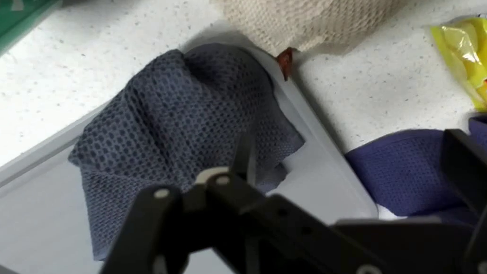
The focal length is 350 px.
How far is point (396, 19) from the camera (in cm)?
27.4
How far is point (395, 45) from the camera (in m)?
0.287
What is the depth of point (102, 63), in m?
0.271
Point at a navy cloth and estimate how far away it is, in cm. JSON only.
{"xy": [163, 134], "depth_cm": 23.4}
